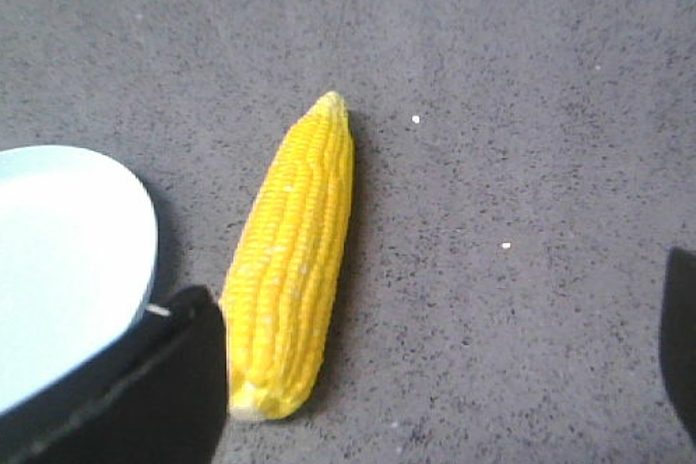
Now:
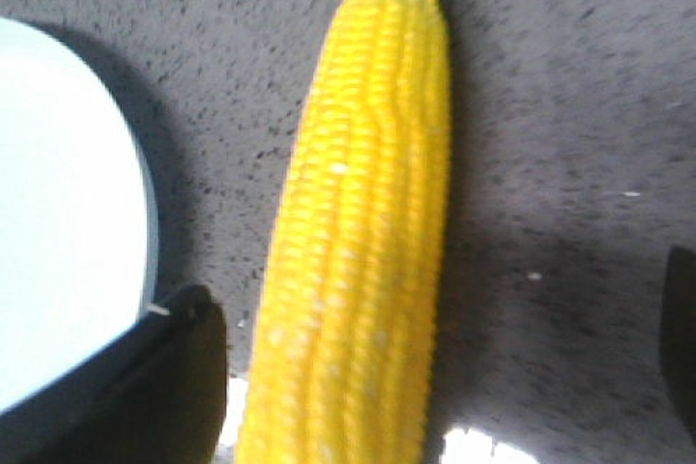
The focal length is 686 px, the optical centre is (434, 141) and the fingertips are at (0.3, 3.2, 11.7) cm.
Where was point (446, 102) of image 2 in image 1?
[350, 173]
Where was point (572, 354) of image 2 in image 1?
[420, 318]
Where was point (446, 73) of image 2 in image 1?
[351, 160]
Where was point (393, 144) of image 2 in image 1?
[319, 180]
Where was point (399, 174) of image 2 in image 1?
[321, 194]
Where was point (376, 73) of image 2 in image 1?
[312, 148]
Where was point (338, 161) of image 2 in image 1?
[287, 185]
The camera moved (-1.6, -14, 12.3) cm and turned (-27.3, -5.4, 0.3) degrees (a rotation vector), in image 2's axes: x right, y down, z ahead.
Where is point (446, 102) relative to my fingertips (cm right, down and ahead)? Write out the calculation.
Match in image 1: (350, 173)
Lens distortion: small
Corrected for the turn = (350, 173) rotated by (27.3, 5.4, -0.3) degrees = (411, -172)
Disparity in y = -172 - 102 = -274 px
Pixels from centre = -172 - 141 = -313 px
Depth = (focal length × move down - pixels from centre × move ahead) / disparity = (686 × (-14) - (-313) × 12.3) / (-274) = (-9604 - (-3849.9)) / (-274) = -5754.1 / (-274) = 21.0 cm
Right of the camera = (x - centre x) × depth / focal length = (446 - 434) × 21.0 / 686 = 0.4 cm
Down from the camera = (y - centre y) × depth / focal length = (102 - 141) × 21.0 / 686 = -1.2 cm
Offset = (right, down, depth) - fingertips = (0.4, -1.2, 21.0) - (0.3, 3.2, 11.7) = (0.1, -4.4, 9.3) cm
If I closed now, would that point be between the fingertips? no
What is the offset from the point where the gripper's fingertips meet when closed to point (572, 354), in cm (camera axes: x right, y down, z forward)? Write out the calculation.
Match in image 1: (420, 318)
Lens distortion: small
Corrected for the turn = (420, 318) rotated by (27.3, 5.4, -0.3) degrees = (486, -16)
Disparity in y = -16 - 354 = -370 px
Pixels from centre = -16 - 141 = -157 px
Depth = (focal length × move down - pixels from centre × move ahead) / disparity = (686 × (-14) - (-157) × 12.3) / (-370) = (-9604 - (-1931.1)) / (-370) = -7672.9 / (-370) = 20.7 cm
Right of the camera = (x - centre x) × depth / focal length = (572 - 434) × 20.7 / 686 = 4.2 cm
Down from the camera = (y - centre y) × depth / focal length = (354 - 141) × 20.7 / 686 = 6.4 cm
Offset = (right, down, depth) - fingertips = (4.2, 6.4, 20.7) - (0.3, 3.2, 11.7) = (3.9, 3.2, 9.0) cm
If I closed now, would that point be between the fingertips? no
